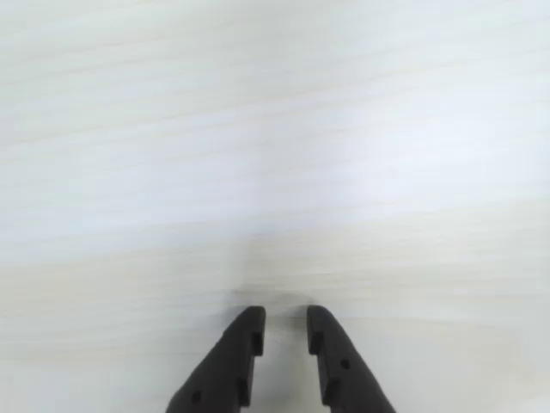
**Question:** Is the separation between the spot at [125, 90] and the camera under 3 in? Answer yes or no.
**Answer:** No

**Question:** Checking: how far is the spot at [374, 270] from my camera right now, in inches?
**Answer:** 4.7 in

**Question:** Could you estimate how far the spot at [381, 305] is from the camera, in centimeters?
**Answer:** 11.9 cm

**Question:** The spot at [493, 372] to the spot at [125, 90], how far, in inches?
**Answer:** 7.4 in

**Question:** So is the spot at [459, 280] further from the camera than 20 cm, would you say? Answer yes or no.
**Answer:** No

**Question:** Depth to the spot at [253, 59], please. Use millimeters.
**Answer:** 125 mm

